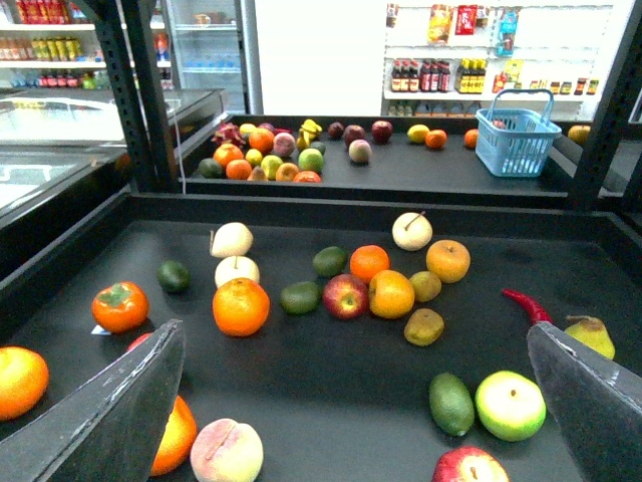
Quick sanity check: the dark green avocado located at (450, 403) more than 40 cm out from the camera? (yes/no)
Yes.

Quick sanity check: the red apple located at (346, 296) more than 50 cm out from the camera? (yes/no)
Yes.

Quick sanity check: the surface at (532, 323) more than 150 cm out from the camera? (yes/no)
No.

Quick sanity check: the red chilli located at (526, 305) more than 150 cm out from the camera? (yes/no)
No.

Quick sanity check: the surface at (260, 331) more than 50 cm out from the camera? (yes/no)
Yes.

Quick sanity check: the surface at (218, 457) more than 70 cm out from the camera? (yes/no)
No.

